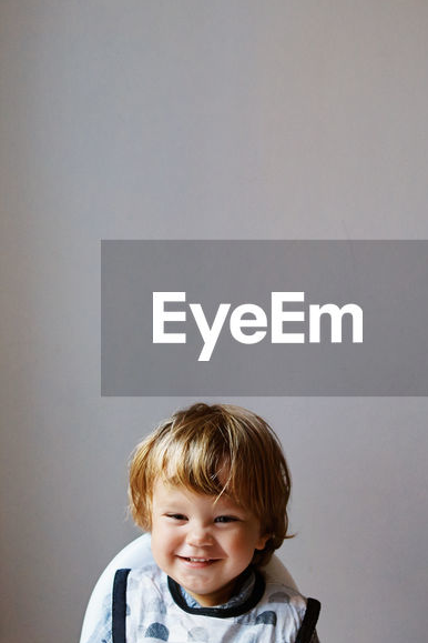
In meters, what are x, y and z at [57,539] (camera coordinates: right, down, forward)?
(-0.24, 0.33, 1.81)

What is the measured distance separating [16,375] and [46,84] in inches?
17.1

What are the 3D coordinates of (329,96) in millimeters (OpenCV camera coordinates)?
(166, -323, 1670)

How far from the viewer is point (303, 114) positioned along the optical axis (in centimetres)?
168

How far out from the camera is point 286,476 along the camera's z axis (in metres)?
1.34

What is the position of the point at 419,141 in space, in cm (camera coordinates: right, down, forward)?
(29, -26, 167)

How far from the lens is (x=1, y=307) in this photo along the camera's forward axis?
1766 millimetres

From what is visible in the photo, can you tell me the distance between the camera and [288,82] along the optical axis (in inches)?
65.9

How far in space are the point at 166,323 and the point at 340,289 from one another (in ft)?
0.86

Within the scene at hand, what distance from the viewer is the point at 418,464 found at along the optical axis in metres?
1.73

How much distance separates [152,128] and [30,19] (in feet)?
0.78

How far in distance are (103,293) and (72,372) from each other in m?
0.13

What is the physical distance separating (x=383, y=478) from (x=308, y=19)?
0.68 m

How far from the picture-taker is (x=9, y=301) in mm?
1764

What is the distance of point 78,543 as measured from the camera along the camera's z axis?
180cm

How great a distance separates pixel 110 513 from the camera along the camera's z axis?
1.79 meters

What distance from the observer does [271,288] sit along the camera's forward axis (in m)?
1.71

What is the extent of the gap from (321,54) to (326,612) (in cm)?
83
